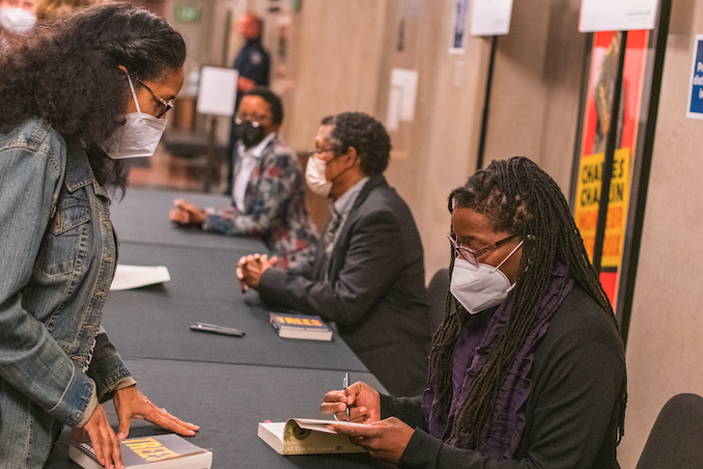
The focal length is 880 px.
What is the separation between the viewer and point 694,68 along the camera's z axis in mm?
3193

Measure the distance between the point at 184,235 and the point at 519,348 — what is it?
10.2 feet

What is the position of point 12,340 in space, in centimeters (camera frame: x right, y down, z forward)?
(-58, 18, 150)

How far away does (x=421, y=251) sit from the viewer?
11.3 feet

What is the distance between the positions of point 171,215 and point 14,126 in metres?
3.51

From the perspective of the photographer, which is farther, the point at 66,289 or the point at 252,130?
the point at 252,130

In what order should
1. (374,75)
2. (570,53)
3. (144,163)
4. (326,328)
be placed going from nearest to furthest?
(326,328), (570,53), (374,75), (144,163)

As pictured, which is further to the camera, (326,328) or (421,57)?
(421,57)

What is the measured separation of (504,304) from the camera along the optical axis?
1984 mm

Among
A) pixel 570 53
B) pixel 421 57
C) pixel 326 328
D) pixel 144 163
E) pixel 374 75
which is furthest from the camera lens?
pixel 144 163

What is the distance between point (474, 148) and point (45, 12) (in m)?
2.76

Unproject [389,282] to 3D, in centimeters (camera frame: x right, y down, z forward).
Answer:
(14, 18, 332)

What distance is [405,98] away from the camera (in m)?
7.38

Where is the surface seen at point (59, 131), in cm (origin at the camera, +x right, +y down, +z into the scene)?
(-52, -18, 158)

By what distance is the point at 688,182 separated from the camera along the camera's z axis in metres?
3.23

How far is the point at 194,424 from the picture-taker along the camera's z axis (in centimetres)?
199

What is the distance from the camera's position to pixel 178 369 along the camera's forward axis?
242 centimetres

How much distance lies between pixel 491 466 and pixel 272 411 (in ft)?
1.95

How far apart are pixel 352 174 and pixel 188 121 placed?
14.4m

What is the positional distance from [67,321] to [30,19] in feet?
10.9

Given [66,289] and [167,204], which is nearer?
[66,289]

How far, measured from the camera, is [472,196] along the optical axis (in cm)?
199

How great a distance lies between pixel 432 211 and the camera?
6464mm
